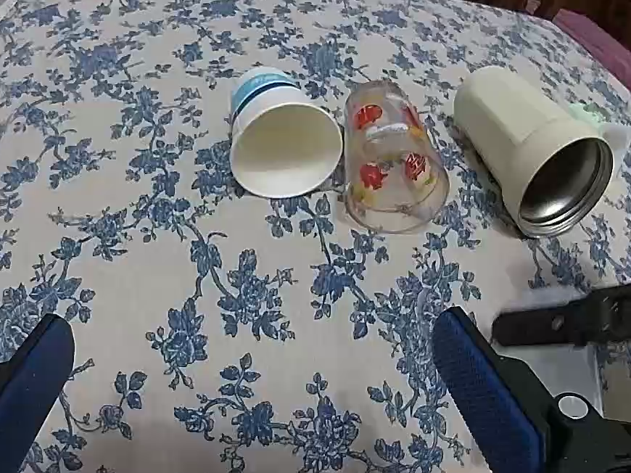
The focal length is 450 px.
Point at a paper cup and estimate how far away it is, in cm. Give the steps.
Location: (282, 146)
Edge pixels: (230, 132), (341, 135)
Span in pixels = sqrt((341 - 230)^2 + (135 - 132)^2) = 111 px
True span ≈ 7.0 cm
Distance from the camera = focal length * true span / span in pixels = 450 * 7.0 / 111 = 28.4 cm
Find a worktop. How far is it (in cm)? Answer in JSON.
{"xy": [125, 247], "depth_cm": 25.9}
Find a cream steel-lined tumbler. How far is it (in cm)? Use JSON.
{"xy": [534, 149], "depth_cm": 25.1}
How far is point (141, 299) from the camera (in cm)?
23.4
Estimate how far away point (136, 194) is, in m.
0.291
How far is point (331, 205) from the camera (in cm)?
29.9
